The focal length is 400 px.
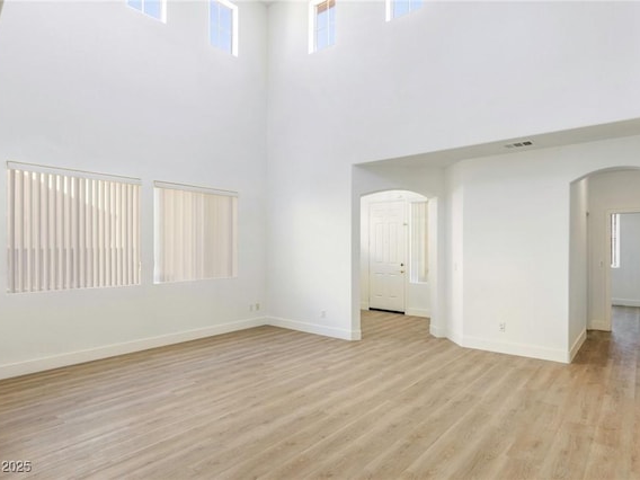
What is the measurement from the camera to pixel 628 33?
385 centimetres

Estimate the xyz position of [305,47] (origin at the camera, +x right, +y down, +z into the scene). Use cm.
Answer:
(-24, -331, 686)

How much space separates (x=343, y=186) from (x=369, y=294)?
367 centimetres

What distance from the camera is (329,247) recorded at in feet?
21.2

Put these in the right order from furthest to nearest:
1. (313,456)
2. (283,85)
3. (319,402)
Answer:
(283,85) > (319,402) > (313,456)

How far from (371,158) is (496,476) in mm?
4379

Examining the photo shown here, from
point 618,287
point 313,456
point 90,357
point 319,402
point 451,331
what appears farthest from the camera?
point 618,287

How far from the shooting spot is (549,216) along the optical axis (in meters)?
4.98

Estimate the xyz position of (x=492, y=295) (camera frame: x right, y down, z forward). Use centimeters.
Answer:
(239, 77, 544)

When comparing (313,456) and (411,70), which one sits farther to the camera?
(411,70)

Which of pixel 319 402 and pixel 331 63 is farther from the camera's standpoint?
pixel 331 63

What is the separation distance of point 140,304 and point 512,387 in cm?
476

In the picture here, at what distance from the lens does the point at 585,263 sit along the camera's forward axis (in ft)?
20.0

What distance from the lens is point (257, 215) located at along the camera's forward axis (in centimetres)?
725

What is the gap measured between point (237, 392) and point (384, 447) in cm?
171

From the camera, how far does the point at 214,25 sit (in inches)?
264

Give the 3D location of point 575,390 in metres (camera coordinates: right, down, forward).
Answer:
(2.58, 1.52, 3.97)

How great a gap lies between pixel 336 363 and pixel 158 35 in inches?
206

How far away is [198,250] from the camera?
20.8 feet

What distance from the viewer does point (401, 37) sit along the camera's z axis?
5595 mm

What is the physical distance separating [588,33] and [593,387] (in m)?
3.67

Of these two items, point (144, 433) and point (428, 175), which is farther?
point (428, 175)

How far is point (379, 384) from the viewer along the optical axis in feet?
13.7
